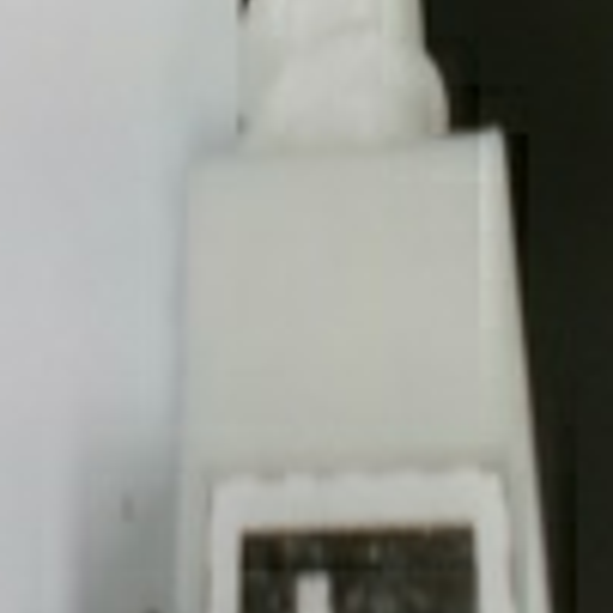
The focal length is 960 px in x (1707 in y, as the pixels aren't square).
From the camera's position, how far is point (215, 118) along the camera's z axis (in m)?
0.13

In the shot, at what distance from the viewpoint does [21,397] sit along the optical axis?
12.0cm

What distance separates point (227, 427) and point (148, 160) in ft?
0.17

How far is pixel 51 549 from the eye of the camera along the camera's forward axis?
0.11 m

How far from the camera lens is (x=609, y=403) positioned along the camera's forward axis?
4.48 inches

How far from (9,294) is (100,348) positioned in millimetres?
14

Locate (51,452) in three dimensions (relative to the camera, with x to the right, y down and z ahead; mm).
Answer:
(-31, 10, 118)

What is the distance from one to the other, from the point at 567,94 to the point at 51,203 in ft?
0.23

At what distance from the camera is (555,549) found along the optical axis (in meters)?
0.11

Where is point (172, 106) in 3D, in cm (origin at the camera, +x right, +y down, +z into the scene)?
(-1.8, -1.6, 13.1)

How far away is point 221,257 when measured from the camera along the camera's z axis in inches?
3.37

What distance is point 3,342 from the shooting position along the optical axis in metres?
0.12

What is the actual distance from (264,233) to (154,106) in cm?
5.1

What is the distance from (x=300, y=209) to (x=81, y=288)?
48mm

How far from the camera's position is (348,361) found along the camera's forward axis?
8.1cm

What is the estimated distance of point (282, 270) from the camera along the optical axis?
85mm

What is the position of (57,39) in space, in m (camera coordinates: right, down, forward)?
(-0.036, -0.022, 0.137)
